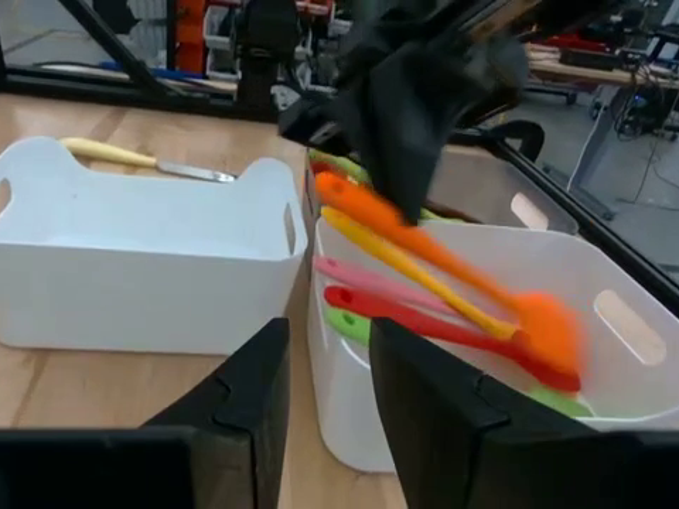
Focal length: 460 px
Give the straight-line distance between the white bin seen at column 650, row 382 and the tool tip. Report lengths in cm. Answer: Looks like 24.5 cm.
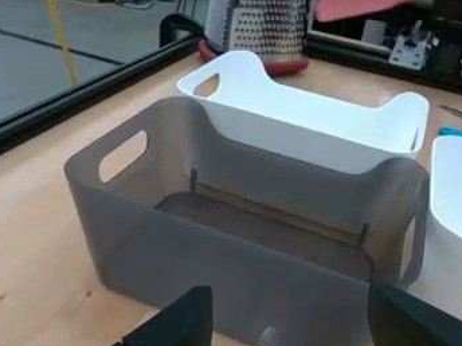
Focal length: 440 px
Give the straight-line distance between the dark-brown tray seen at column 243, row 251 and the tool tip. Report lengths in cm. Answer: Looks like 9.9 cm.
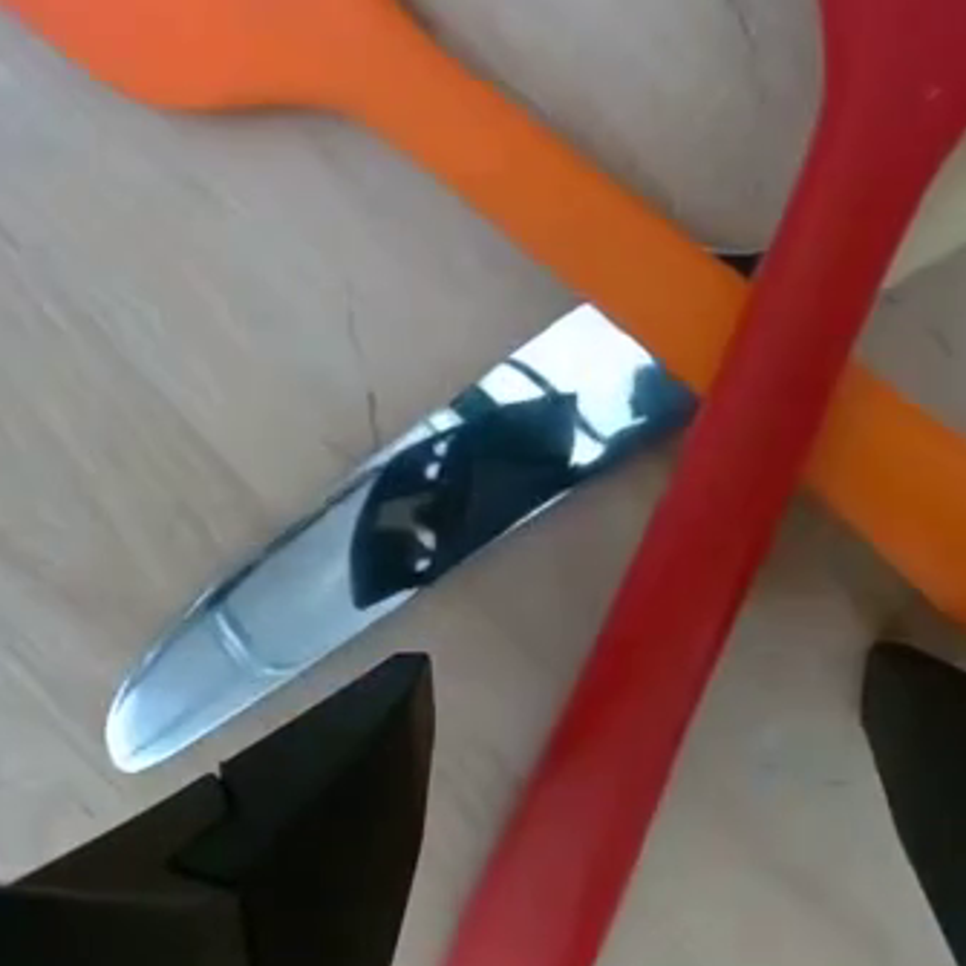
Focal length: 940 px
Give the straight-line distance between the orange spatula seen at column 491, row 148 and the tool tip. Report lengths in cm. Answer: Looks like 6.0 cm.
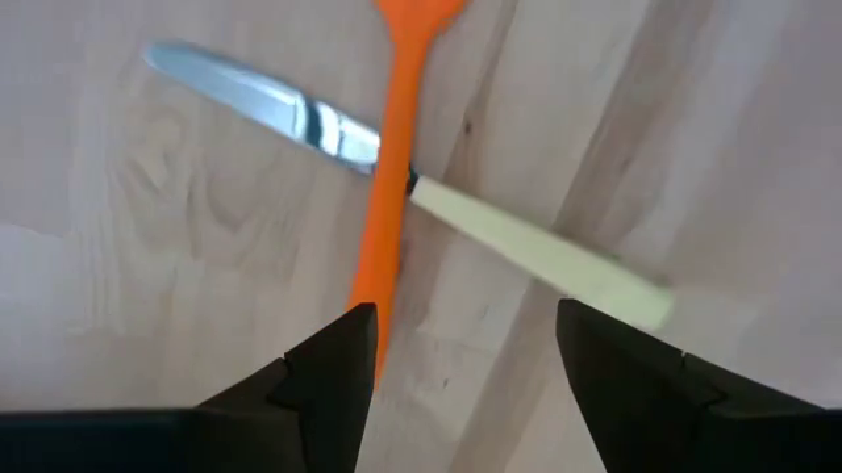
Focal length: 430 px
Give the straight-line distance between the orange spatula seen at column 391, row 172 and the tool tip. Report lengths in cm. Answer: Looks like 7.2 cm.
